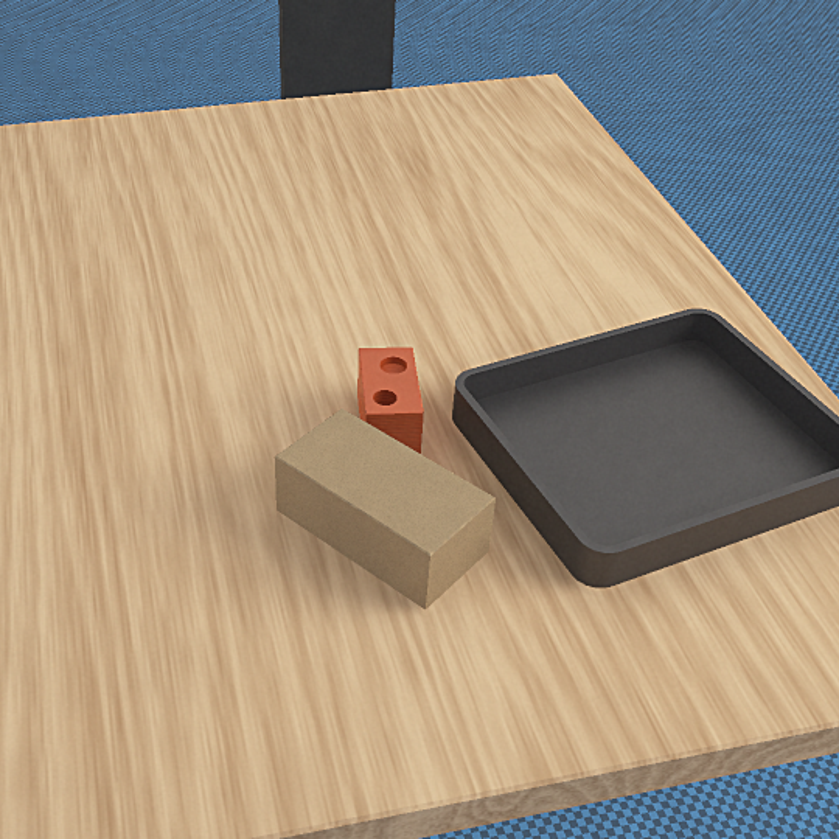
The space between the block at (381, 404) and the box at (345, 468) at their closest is 0.010 metres.
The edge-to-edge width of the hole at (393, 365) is 0.018 metres.
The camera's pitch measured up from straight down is 49°.
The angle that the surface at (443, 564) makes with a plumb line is 0°.
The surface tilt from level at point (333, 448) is 0°.
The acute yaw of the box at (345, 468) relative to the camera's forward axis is 54°.
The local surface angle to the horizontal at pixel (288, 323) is 0°.
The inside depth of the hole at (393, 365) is 0.005 metres.
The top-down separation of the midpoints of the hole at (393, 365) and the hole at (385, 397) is 0.033 metres.
